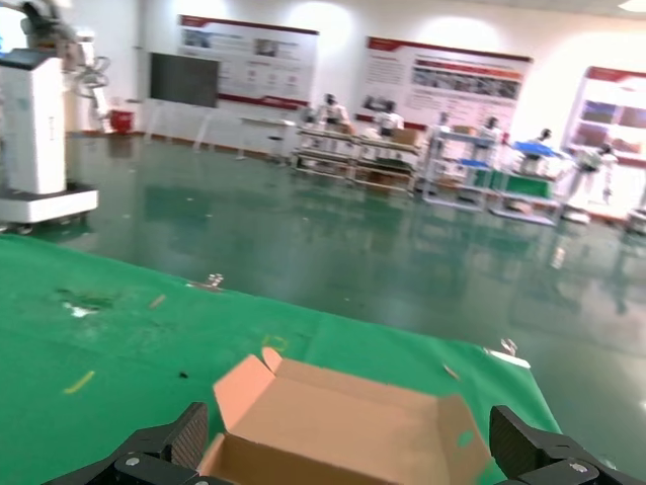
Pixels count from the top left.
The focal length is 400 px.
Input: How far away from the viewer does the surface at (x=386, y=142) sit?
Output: approximately 523 cm
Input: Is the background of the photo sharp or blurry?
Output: Somewhat blurry
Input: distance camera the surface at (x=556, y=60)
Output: approximately 493 cm
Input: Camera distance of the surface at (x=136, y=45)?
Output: approximately 583 cm
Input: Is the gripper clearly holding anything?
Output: No, its two black fingers are spread apart with nothing clearly gripped between them, though an open cardboard box is just beyond.
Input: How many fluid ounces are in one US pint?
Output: 16 US fluid ounces
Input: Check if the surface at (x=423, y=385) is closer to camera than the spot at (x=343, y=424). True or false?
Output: false
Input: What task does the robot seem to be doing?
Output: It seems to be handling or folding a cardboard box on a table, though the exact step isn't clear.
